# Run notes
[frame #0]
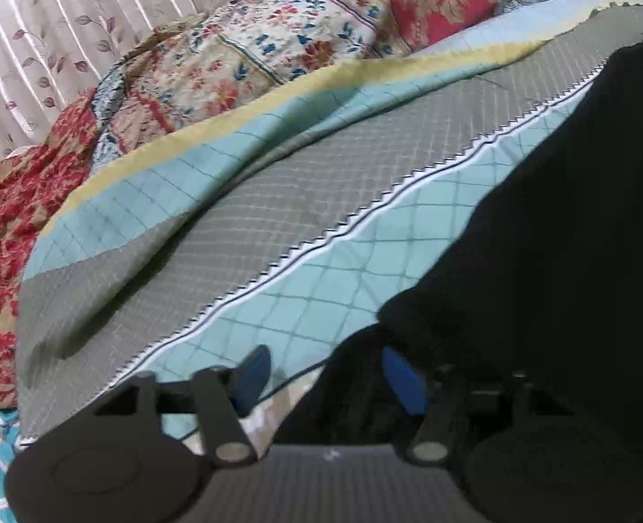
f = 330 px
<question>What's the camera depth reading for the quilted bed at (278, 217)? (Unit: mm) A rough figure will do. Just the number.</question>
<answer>250</answer>
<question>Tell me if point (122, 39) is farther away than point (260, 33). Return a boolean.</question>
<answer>true</answer>
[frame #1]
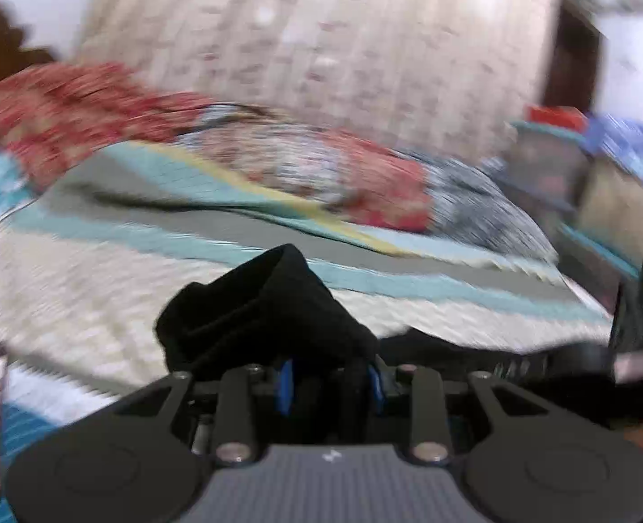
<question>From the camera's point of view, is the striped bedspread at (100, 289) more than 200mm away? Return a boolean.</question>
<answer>true</answer>
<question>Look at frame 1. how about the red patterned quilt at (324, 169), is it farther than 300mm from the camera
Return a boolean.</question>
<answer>true</answer>
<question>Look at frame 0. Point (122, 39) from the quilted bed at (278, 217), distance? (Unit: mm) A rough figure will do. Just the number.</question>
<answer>848</answer>
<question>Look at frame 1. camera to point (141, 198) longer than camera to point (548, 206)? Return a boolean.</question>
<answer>false</answer>
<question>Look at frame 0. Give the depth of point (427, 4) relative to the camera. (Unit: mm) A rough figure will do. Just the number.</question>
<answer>321</answer>
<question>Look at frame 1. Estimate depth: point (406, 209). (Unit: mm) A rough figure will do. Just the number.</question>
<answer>773</answer>
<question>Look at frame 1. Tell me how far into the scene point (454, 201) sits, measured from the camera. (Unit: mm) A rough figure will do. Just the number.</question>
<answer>836</answer>
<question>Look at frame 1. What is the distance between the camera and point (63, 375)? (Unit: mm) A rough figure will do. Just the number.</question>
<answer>197</answer>
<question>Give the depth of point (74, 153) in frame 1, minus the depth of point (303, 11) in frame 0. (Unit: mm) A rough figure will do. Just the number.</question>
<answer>280</answer>
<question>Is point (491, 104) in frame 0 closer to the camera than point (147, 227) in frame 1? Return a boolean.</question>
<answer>true</answer>
